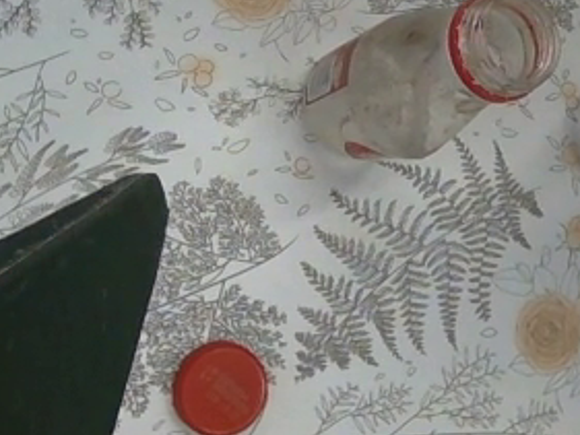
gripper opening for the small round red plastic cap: 39 mm
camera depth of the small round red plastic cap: 348 mm
